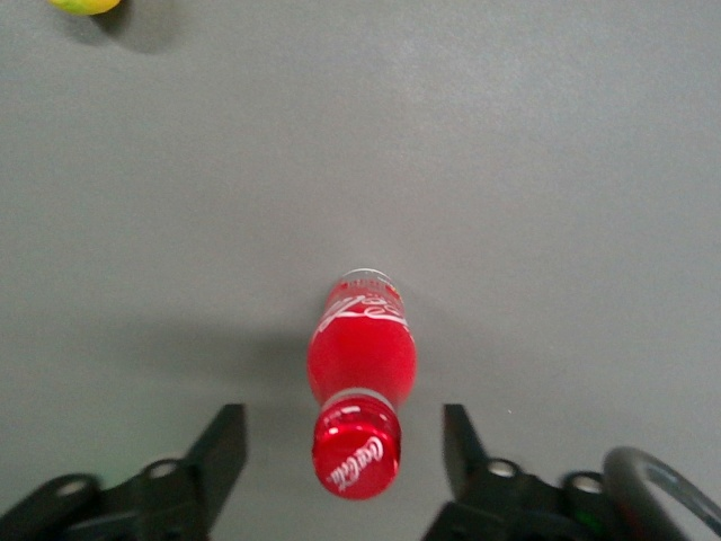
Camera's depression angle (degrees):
80 degrees
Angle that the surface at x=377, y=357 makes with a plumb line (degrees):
21 degrees
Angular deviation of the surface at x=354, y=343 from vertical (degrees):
26 degrees
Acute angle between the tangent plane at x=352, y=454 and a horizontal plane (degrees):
5 degrees
